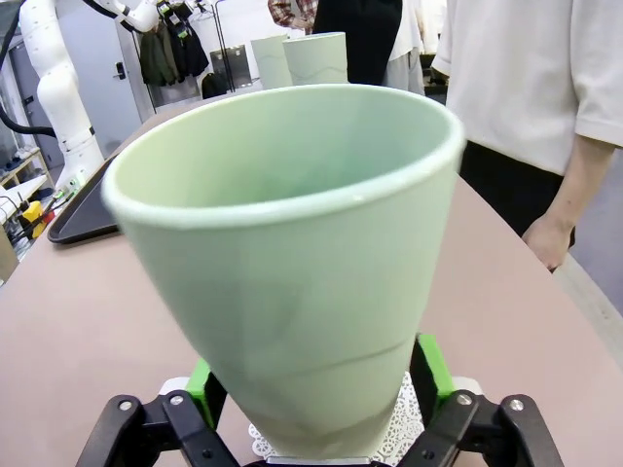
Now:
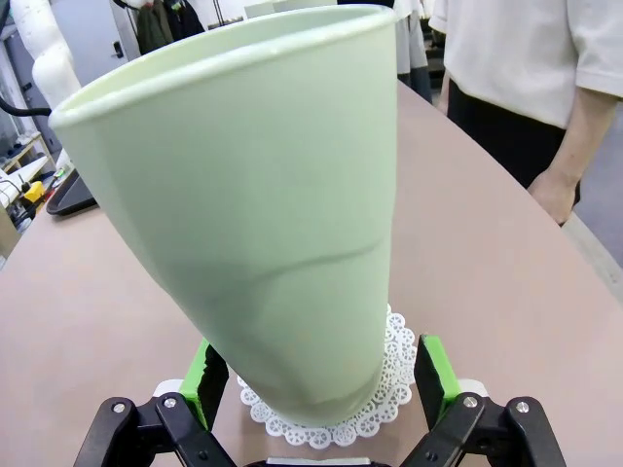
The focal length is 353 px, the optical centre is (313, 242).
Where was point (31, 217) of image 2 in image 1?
[28, 237]
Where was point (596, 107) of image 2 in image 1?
[594, 154]
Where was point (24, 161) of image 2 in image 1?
[22, 175]
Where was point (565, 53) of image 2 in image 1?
[566, 100]
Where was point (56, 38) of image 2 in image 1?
[63, 57]
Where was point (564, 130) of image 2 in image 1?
[562, 177]
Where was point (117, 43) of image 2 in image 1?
[119, 64]
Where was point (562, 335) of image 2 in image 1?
[557, 387]
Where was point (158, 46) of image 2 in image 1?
[160, 70]
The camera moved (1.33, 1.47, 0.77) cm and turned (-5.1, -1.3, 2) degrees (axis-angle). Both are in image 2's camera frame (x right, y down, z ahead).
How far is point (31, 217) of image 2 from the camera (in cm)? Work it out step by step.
In image 1: (28, 237)
Lens distortion: too large to triangulate
Depth ≈ 76.5 cm
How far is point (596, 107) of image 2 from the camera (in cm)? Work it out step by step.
In image 1: (594, 154)
Lens distortion: too large to triangulate
Depth ≈ 33.4 cm
